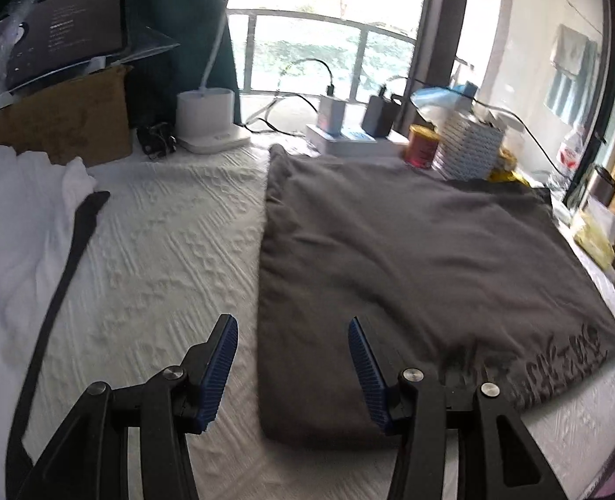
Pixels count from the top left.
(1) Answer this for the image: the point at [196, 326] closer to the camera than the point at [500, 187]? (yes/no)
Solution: Yes.
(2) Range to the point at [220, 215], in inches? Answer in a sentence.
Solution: I'd estimate 9.2 inches.
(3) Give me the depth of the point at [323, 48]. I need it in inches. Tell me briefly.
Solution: 57.5 inches from the camera.
